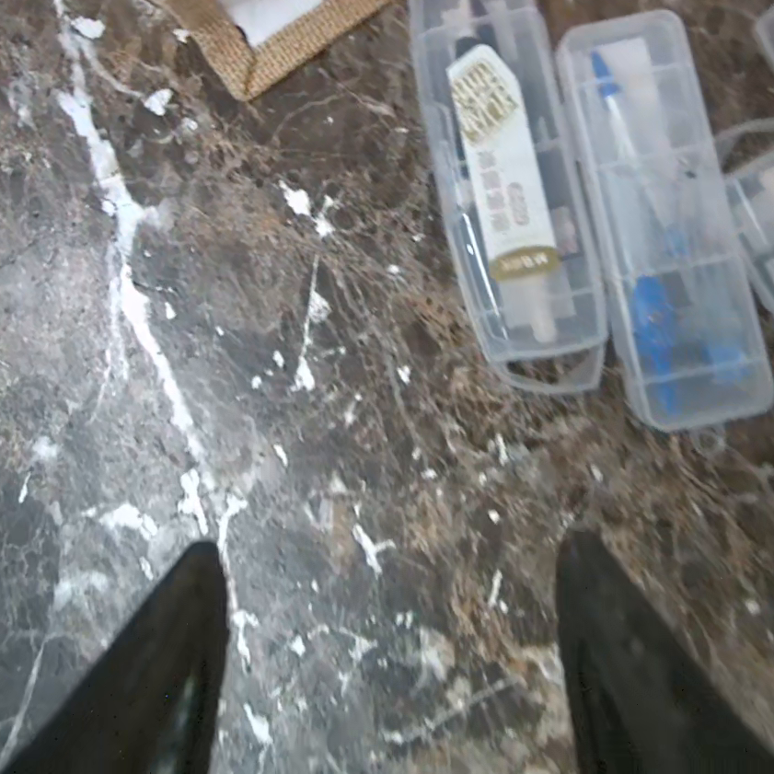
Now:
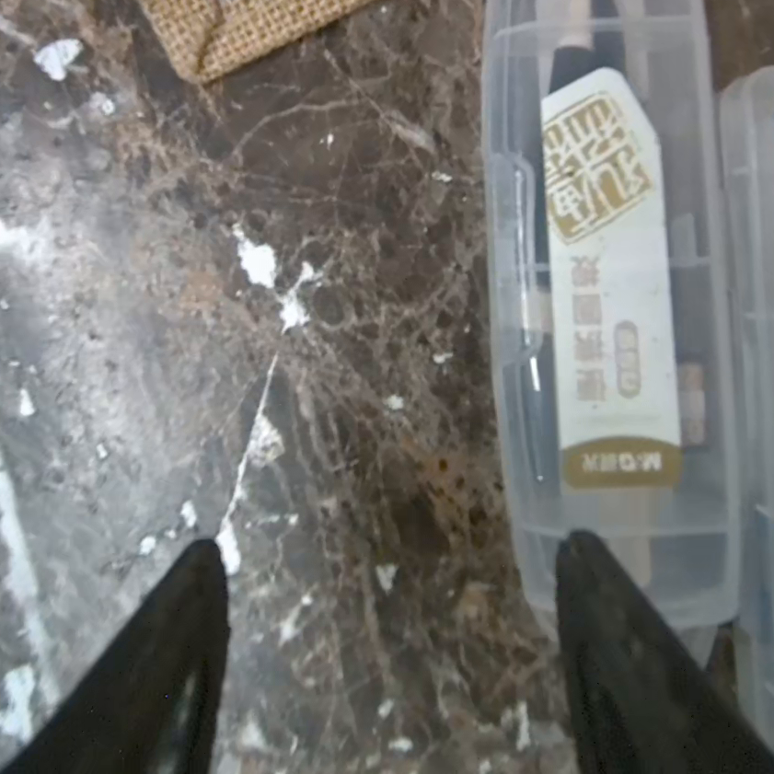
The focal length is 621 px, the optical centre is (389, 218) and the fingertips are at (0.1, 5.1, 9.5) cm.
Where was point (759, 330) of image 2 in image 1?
[593, 176]
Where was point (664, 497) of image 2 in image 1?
[553, 278]
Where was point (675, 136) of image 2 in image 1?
[530, 76]
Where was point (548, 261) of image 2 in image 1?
[465, 159]
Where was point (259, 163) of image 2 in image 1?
[289, 142]
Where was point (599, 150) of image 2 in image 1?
[484, 91]
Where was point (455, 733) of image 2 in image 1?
[461, 461]
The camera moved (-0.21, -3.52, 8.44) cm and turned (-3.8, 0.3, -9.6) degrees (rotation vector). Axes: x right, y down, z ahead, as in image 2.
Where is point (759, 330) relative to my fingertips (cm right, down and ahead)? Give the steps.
In image 1: (593, 176)
Lens distortion: small
Without the rotation = (593, 176) rotated by (3.8, -0.3, 9.6) degrees = (598, 169)
Shift in x = 598 - 759 = -161 px
Pixels from centre = 598 - 389 = 209 px
Depth = (focal length * move right - pixels from centre * move ahead) / shift = (621 * (-0.21) - 209 * 8.44) / (-161) = (-130.41 - 1763.96) / (-161) = -1894.37 / (-161) = 11.8 cm
Right of the camera = (x - centre x) * depth / focal length = (759 - 389) * 11.8 / 621 = 7.0 cm
Down from the camera = (y - centre y) * depth / focal length = (330 - 218) * 11.8 / 621 = 2.1 cm
Offset = (right, down, depth) - fingertips = (7.0, 2.1, 11.8) - (0.1, 5.1, 9.5) = (6.9, -3.0, 2.3) cm
Between the fingers? no
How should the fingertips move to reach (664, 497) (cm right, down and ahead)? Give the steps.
In image 1: (553, 278)
Lens distortion: small
Without the rotation = (553, 278) rotated by (3.8, -0.3, 9.6) degrees = (540, 263)
Shift in y = 263 - 497 = -234 px
Pixels from centre = 263 - 218 = 45 px
Depth = (focal length * move down - pixels from centre * move ahead) / shift = (621 * (-3.52) - 45 * 8.44) / (-234) = (-2185.92 - 379.8) / (-234) = -2565.72 / (-234) = 11.0 cm
Right of the camera: about 4.9 cm
Down from the camera: about 4.6 cm
Offset = (right, down, depth) - fingertips = (4.9, 4.6, 11.0) - (0.1, 5.1, 9.5) = (4.8, -0.5, 1.5) cm
Between the fingers? no
